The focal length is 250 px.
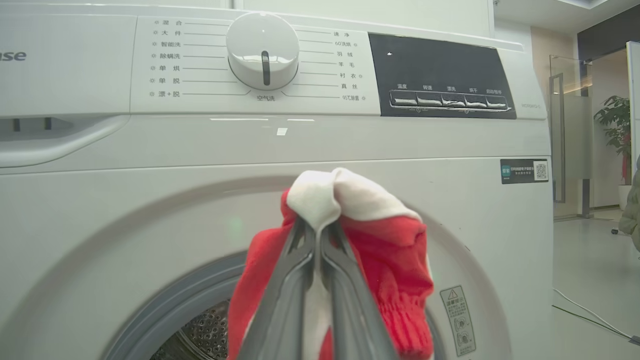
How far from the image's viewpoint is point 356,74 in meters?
0.191

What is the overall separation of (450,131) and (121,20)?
262 mm

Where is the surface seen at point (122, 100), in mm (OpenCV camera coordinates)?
(-130, -53, 157)

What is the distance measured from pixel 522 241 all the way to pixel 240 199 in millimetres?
258

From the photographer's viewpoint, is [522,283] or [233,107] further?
[522,283]

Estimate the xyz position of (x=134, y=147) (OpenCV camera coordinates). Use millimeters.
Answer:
(-119, -21, 155)

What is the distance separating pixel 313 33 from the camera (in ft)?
0.623

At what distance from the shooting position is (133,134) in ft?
0.505

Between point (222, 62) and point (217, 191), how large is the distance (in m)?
0.093

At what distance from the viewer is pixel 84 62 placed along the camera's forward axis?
0.154 meters

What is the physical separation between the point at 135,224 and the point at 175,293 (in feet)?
0.192

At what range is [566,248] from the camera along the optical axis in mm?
1813

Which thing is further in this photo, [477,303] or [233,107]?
[477,303]

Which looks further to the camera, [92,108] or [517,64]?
[517,64]

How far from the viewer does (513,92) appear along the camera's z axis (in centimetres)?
22.3

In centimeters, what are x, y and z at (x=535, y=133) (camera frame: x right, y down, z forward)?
(20.5, -4.4, 22.6)

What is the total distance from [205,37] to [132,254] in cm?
16.1

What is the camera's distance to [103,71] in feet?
0.513

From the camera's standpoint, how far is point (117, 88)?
157mm

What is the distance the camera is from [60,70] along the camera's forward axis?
0.150 metres

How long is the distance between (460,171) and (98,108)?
27.1 centimetres
